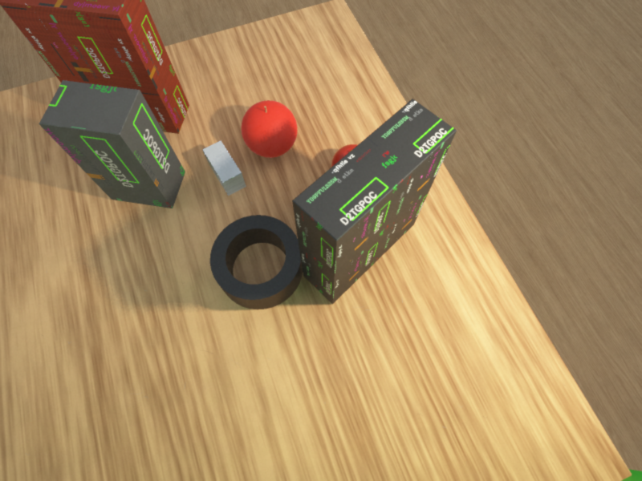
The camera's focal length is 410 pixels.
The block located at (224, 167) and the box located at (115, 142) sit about 15.5 cm from each other.
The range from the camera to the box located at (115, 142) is 46.3 cm.
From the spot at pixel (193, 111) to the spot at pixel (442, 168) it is 40.8 cm.
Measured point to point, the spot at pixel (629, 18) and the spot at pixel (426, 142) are 217.7 cm apart.
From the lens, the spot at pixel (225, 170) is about 58.5 cm away.
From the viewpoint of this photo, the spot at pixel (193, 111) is 67.5 cm away.
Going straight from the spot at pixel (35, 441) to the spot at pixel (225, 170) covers 40.1 cm.
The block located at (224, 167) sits 58.6 cm from the camera.
